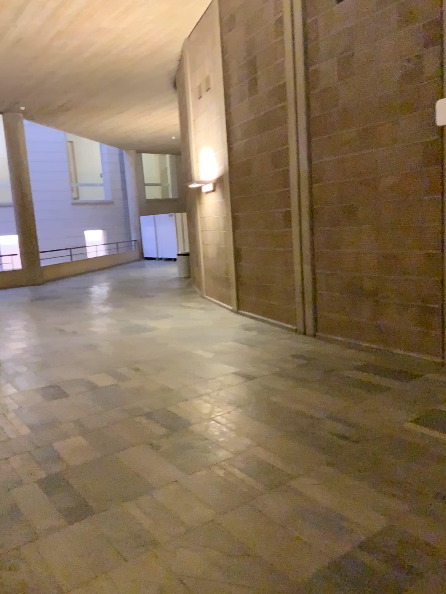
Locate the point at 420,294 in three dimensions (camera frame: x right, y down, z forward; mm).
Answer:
(1889, 40, 4695)

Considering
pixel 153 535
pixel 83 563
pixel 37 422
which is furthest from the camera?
pixel 37 422

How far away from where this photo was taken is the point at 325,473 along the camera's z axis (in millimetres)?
2824

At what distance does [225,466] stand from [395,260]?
113 inches

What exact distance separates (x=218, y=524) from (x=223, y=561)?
26 cm

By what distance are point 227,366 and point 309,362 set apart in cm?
82

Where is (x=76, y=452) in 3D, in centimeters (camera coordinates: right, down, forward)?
(-97, 108, 328)

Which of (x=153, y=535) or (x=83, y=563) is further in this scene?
(x=153, y=535)

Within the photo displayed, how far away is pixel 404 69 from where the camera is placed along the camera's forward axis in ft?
14.9

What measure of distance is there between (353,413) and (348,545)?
1494 millimetres

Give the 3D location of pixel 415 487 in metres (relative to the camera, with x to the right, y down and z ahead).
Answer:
(1.03, 1.05, 2.63)

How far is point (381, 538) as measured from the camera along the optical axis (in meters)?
2.24

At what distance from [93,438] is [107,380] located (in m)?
1.32

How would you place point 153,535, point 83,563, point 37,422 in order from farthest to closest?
point 37,422 → point 153,535 → point 83,563

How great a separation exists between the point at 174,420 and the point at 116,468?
2.55 feet

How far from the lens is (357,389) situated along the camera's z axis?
4.09 metres

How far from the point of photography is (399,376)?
4.34 meters

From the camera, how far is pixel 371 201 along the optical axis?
16.4 ft

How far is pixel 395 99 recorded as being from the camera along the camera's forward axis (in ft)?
15.2

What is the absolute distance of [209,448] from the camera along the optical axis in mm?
3238

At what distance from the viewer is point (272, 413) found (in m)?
3.74
